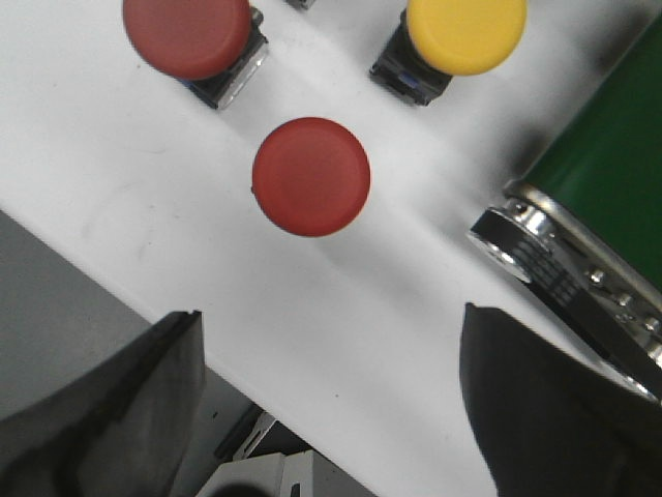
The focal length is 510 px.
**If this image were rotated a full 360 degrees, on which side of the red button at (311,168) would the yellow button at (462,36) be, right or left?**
Right

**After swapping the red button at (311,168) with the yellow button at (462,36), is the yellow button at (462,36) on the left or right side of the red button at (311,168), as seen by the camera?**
Left

